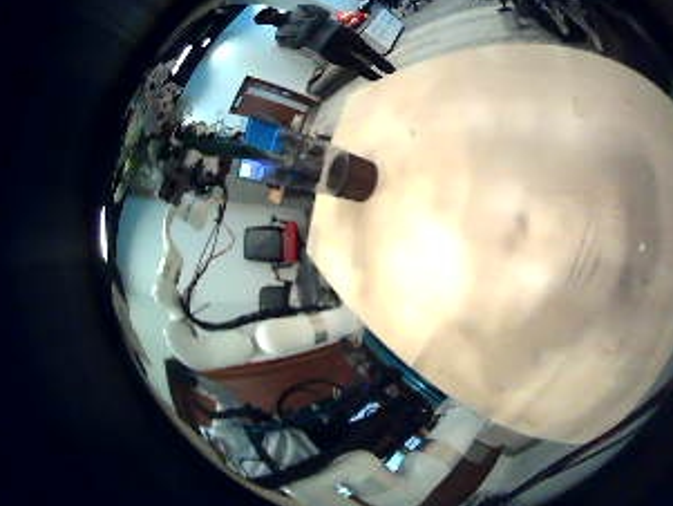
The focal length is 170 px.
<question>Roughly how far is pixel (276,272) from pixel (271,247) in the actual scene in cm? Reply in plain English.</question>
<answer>Roughly 60.6 cm.</answer>
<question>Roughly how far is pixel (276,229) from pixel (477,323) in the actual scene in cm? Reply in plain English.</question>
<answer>Roughly 240.4 cm.</answer>
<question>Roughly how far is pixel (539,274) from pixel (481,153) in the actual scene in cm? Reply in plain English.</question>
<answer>Roughly 21.0 cm.</answer>
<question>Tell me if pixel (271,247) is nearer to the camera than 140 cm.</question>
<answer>No</answer>
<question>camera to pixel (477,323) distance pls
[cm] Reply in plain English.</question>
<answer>That's 19.3 cm.</answer>
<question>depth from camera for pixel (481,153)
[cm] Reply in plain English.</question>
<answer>I'd say 16.3 cm.</answer>
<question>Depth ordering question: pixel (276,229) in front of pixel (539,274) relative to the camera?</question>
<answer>No</answer>
